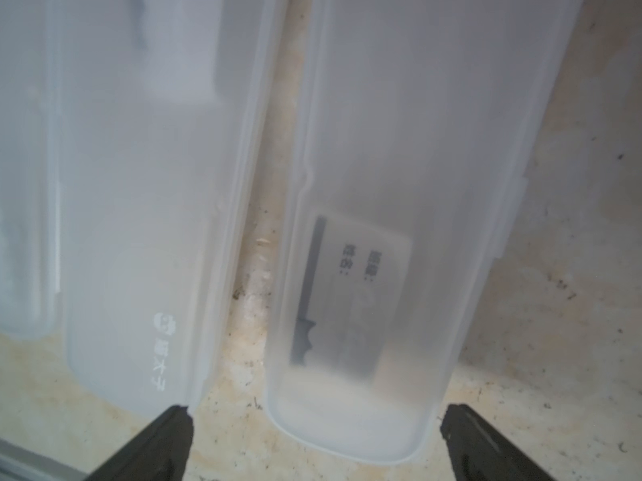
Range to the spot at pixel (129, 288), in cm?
12.2 cm.
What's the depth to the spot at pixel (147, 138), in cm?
11.6 cm.
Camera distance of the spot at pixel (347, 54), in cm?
10.1 cm.
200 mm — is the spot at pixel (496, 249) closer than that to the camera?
Yes.
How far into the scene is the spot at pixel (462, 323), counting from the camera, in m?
0.114 m.
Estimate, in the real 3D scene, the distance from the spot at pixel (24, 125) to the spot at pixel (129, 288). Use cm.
8.4 cm.
